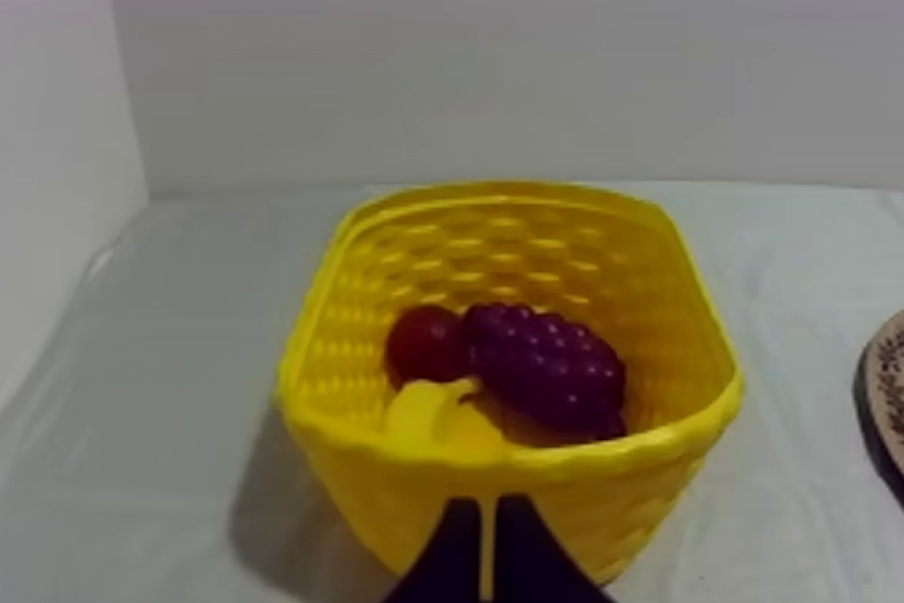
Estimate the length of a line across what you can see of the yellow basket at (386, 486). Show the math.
Physical size ≈ 18.5 cm
Edges: (277, 372), (742, 389)
Size in the image = √((742 - 277)² + (389 - 372)²) = 465 px
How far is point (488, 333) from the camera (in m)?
0.39
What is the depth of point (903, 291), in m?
0.49
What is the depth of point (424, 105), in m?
0.63
